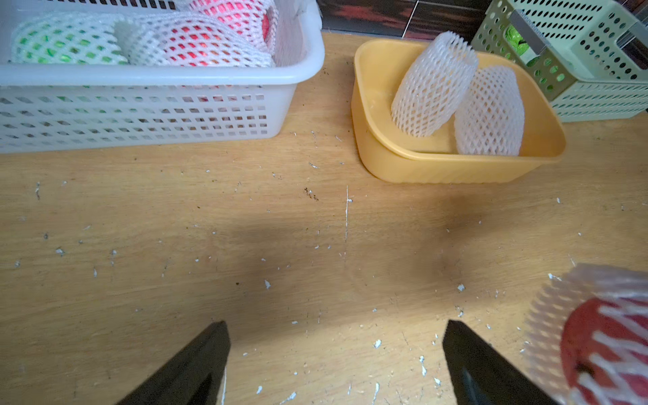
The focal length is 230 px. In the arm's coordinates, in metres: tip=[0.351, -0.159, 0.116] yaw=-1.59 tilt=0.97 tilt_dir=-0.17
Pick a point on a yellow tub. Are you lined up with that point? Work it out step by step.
Yellow tub: at (438, 168)
Where the gripper would land if it went straight down: (305, 333)
Error right in the picture ≈ 0.121 m
Error up in the picture ≈ 0.136 m
Picture right, in the arm's axes = (cos(yaw), sin(yaw)) = (cos(-1.59), sin(-1.59)) = (-0.019, -1.000)
Picture up, in the arm's axes = (-sin(yaw), cos(yaw)) = (1.000, -0.019)
Move = error right × picture right + error up × picture up = 0.121 × (-0.019, -1.000) + 0.136 × (1.000, -0.019) = (0.134, -0.124) m
New position = tip + move = (0.351, -0.159) + (0.134, -0.124) = (0.485, -0.283) m
Distance to move = √(0.134² + (-0.124)²) = 0.183 m
Lined up (within 0.02 m)? 0.183 ≥ 0.02, so no
